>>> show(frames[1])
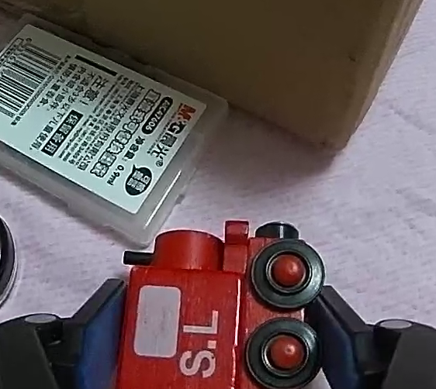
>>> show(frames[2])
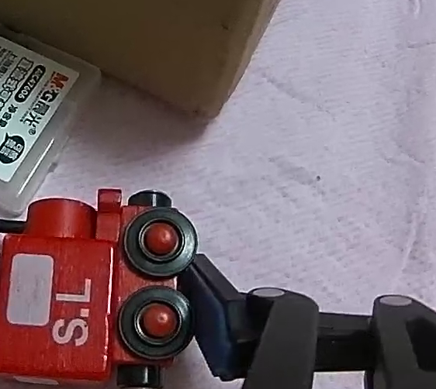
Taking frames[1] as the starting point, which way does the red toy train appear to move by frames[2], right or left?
left
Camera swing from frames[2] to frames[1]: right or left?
left
